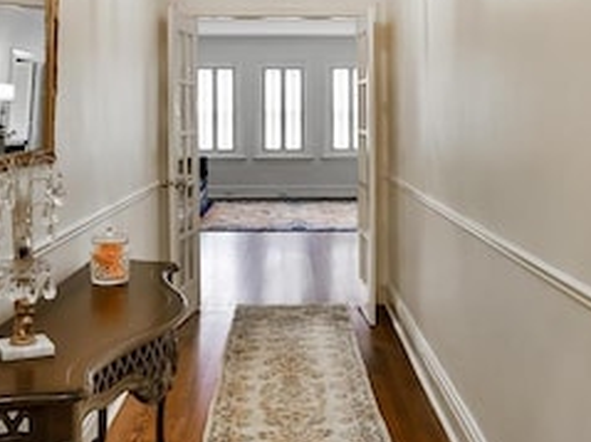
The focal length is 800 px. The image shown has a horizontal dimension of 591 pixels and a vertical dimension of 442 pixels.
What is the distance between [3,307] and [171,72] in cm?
298

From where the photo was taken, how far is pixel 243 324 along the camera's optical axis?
17.2 feet

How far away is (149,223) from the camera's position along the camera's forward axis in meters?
4.84

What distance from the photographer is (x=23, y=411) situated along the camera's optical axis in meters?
1.66

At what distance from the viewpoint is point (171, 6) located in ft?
16.4

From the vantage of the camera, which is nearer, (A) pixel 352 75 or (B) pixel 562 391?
(B) pixel 562 391

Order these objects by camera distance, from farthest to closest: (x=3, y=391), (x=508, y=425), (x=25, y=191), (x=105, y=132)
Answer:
(x=105, y=132), (x=508, y=425), (x=25, y=191), (x=3, y=391)

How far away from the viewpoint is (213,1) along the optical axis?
5.53 metres

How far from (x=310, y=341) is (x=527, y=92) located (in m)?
2.77

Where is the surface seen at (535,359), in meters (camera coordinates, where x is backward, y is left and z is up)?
(-2.46, -0.69, -0.40)

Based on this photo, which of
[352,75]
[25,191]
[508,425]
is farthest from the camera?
[352,75]

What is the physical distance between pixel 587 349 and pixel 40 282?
134 cm

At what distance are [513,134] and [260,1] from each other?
3336 millimetres

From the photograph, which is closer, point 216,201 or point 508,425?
point 508,425

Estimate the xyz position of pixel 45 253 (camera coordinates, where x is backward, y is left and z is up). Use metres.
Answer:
(-2.48, 0.79, -0.10)

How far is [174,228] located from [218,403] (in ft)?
5.29

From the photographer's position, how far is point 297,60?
12584 millimetres

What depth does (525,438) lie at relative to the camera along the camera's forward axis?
2563 mm

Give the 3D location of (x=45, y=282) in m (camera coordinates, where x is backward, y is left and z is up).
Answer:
(-1.99, 0.63, -0.15)

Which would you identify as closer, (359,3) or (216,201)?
(359,3)

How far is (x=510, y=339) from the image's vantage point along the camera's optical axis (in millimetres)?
2704

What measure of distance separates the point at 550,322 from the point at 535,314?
0.14m

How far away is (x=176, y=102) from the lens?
5.05 meters
